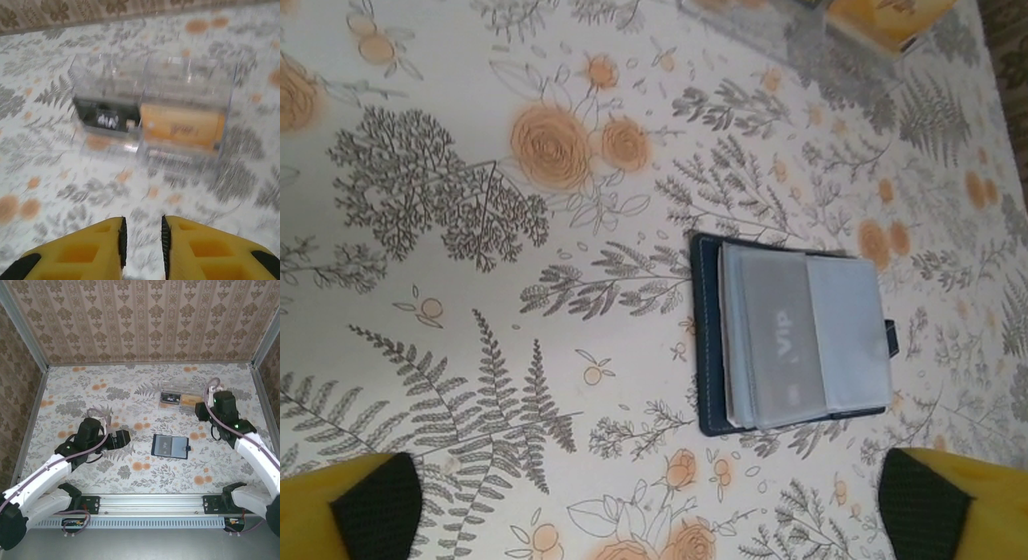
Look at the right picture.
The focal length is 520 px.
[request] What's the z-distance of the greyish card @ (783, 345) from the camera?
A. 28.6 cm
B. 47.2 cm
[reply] A.
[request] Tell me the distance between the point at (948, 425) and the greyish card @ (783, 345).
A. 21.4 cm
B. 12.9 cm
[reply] A.
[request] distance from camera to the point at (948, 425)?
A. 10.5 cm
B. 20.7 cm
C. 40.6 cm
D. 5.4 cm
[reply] C.
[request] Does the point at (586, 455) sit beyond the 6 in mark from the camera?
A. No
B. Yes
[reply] B.
